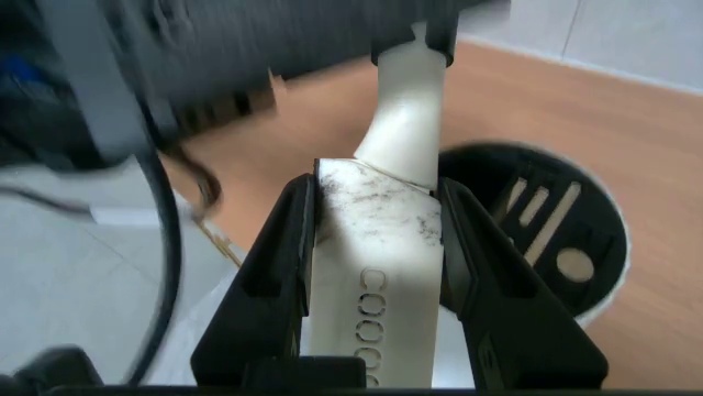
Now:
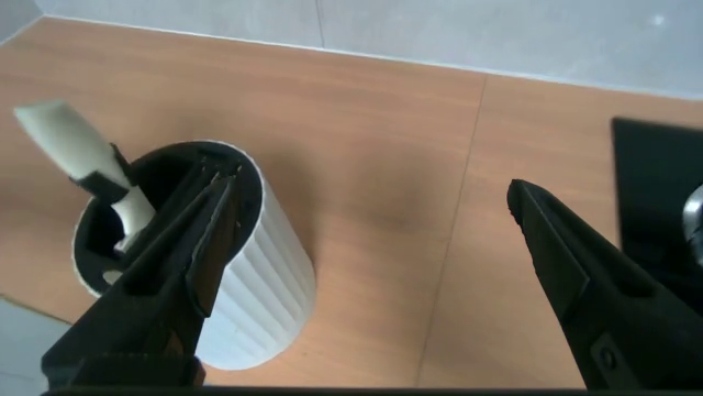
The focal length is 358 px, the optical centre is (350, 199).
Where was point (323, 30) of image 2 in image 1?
[575, 37]
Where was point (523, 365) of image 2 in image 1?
out of view
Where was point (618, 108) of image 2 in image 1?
out of view
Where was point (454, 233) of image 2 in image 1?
out of view
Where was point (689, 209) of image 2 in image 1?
out of view
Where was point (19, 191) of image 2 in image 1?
[242, 150]
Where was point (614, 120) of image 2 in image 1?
out of view
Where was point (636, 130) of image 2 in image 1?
out of view
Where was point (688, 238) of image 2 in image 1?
out of view
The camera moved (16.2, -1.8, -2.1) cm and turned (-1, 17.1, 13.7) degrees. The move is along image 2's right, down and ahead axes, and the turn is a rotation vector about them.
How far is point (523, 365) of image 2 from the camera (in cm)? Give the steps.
Same point in image 1: out of view, so can't triangulate
Depth ~ 37.3 cm
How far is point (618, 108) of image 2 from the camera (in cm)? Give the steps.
Same point in image 1: out of view, so can't triangulate
Depth ~ 55.3 cm
